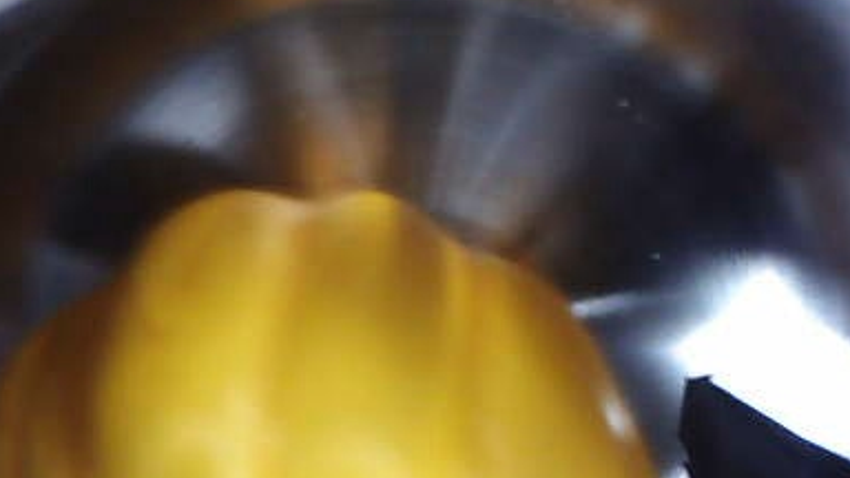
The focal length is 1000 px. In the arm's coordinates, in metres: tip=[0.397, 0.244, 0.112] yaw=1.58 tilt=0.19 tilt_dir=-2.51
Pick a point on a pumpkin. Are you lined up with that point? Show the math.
Pumpkin: at (328, 465)
Where the gripper would land: (331, 413)
Error right in the image ≈ 0.002 m
Error up in the image ≈ 0.008 m (as if seen from straight overhead; perspective puts the point's pixel below the landing spot)
Image right, in the arm's axes = (cos(yaw), sin(yaw)) = (cos(1.58), sin(1.58)) = (-0.009, 1.000)
Image up, in the arm's axes = (-sin(yaw), cos(yaw)) = (-1.000, -0.009)
Move = error right × image right + error up × image up = 0.002 × (-0.009, 1.000) + 0.008 × (-1.000, -0.009) = (-0.008, 0.002) m
New position = tip + move = (0.397, 0.244) + (-0.008, 0.002) = (0.389, 0.246) m
Distance to move = √((-0.008)² + 0.002²) = 0.008 m
Lined up (within 0.02 m)? 0.008 < 0.02, so yes
